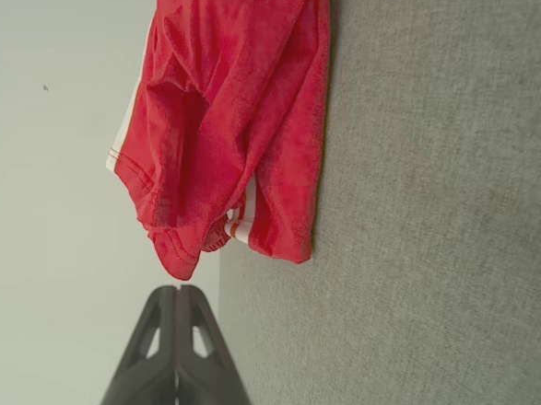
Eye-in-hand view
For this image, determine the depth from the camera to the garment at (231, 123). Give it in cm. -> 25.1 centimeters
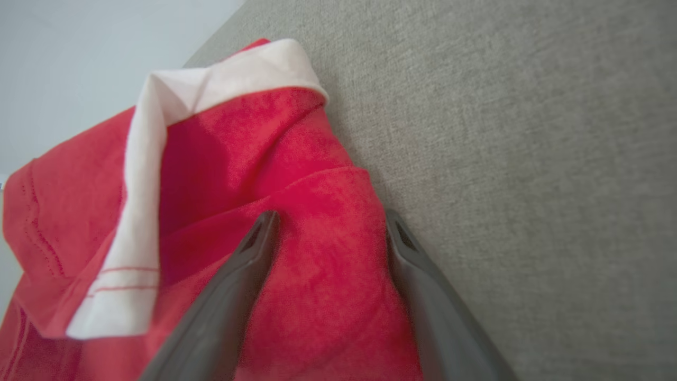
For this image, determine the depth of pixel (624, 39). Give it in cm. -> 5.8 centimeters
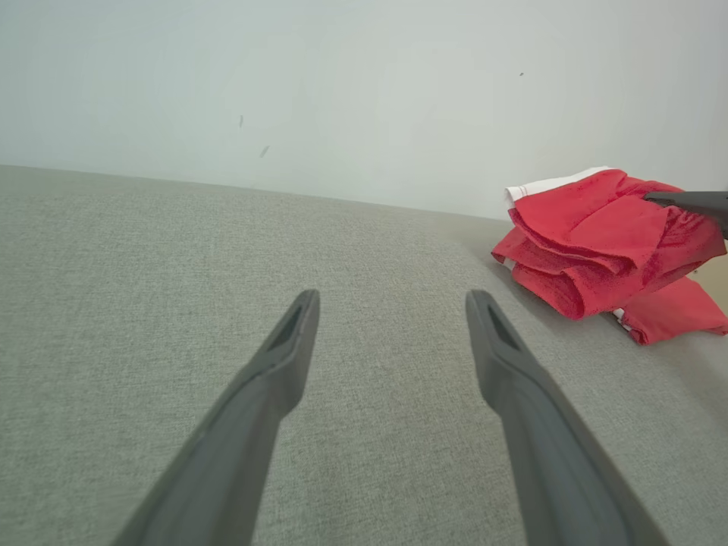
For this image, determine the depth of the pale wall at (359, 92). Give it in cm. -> 50.1 centimeters
